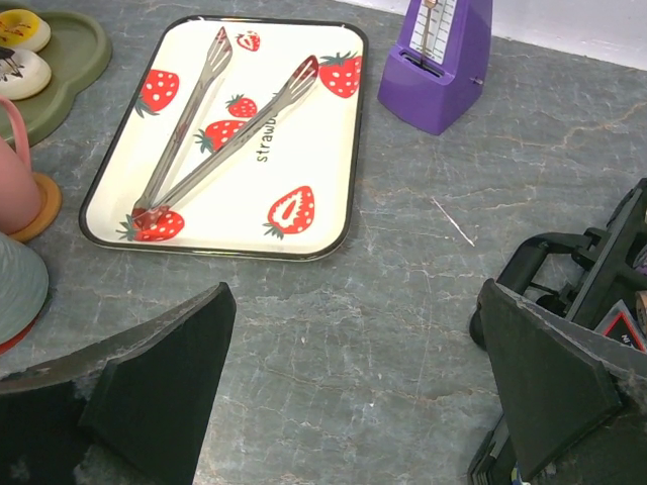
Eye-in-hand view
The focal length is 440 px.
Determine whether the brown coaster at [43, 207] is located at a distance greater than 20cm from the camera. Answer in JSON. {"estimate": true}
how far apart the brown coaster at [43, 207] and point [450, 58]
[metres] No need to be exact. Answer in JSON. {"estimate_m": 0.44}
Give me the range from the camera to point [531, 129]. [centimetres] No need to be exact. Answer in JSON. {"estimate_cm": 49}
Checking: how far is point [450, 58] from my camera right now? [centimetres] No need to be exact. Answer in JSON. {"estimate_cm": 43}
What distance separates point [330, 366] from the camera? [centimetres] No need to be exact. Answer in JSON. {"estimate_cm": 37}
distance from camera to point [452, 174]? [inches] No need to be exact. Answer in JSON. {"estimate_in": 18}
